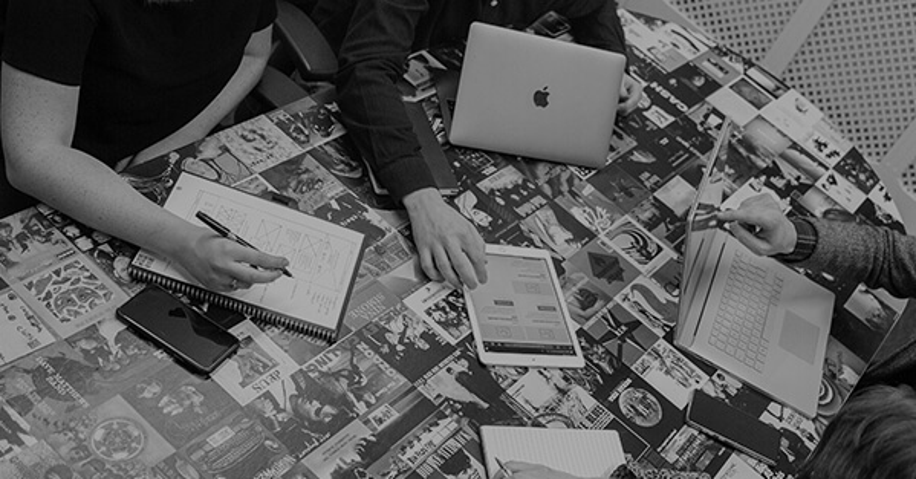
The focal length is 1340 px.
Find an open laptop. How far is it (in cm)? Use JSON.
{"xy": [748, 305], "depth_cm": 208.6}
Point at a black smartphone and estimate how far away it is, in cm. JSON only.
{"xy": [178, 329], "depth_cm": 171.9}
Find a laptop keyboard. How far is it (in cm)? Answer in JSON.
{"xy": [745, 312], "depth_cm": 207.1}
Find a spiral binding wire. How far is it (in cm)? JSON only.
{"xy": [234, 305], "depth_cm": 177.1}
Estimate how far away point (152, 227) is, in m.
1.75
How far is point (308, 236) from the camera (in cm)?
188.6
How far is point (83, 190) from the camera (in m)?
1.75
